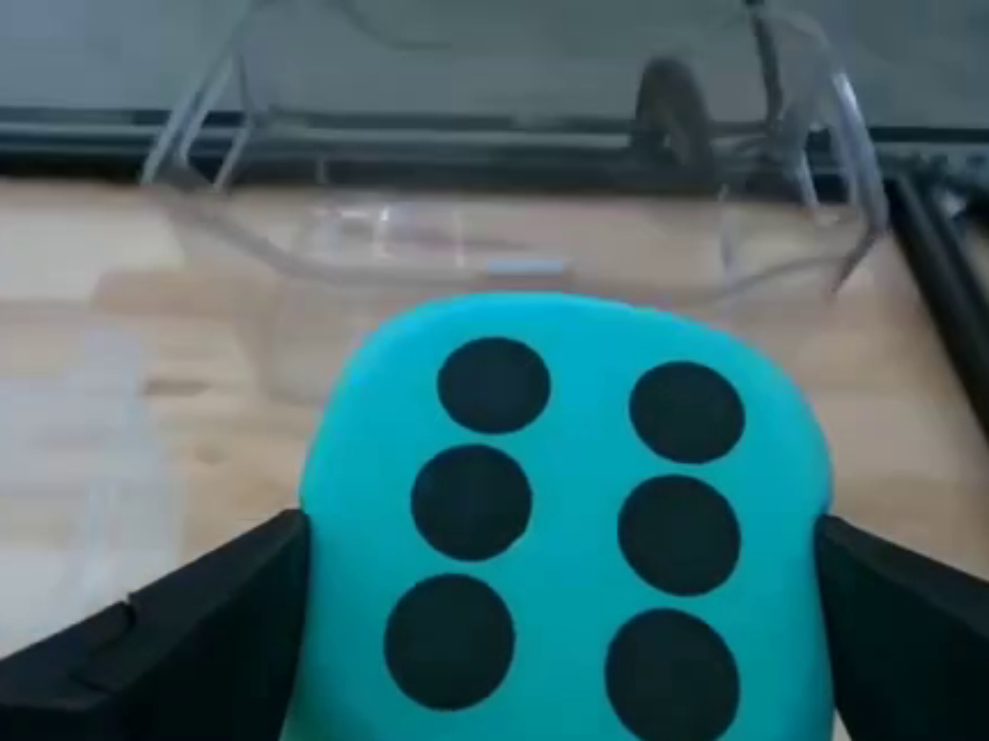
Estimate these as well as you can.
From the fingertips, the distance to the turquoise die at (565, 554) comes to 0.4 inches.
